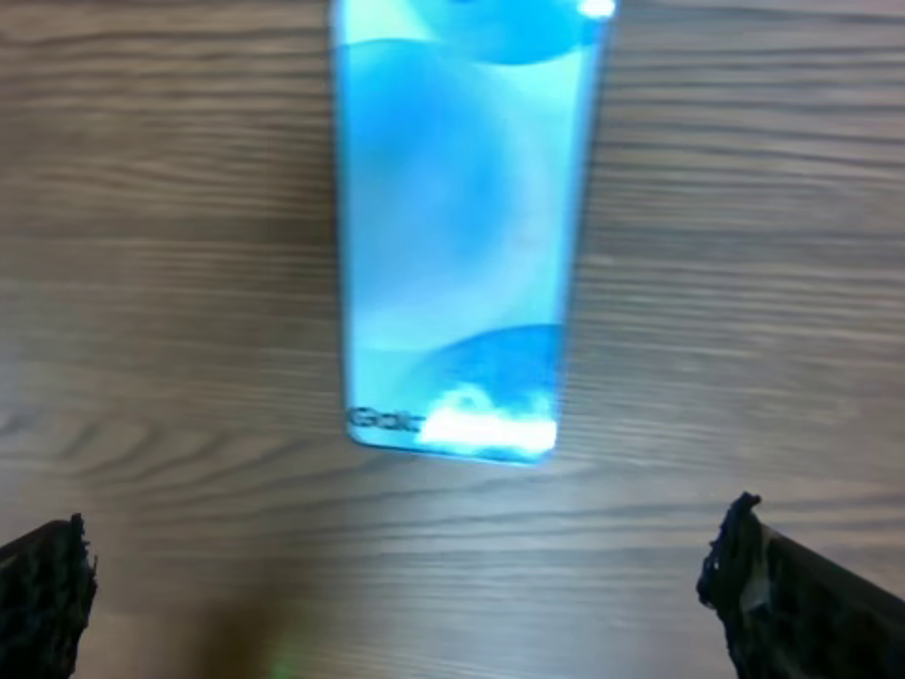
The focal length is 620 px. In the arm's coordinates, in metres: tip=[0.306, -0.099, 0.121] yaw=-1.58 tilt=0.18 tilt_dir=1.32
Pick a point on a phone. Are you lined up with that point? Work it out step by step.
Phone: pixel (466, 74)
Spot straight below the gripper: (443, 299)
Error right in the picture ≈ 0.003 m
Error up in the picture ≈ 0.069 m
Picture right, in the arm's axes = (cos(yaw), sin(yaw)) = (cos(-1.58), sin(-1.58)) = (-0.009, -1.000)
Picture up, in the arm's axes = (-sin(yaw), cos(yaw)) = (1.000, -0.009)
Move = error right × picture right + error up × picture up = 0.003 × (-0.009, -1.000) + 0.069 × (1.000, -0.009) = (0.069, -0.004) m
Target = tip + move = (0.306, -0.099) + (0.069, -0.004) = (0.375, -0.103) m
Distance to move = √(0.069² + (-0.004)²) = 0.069 m
Lined up (within 0.02 m)? 0.069 ≥ 0.02, so no
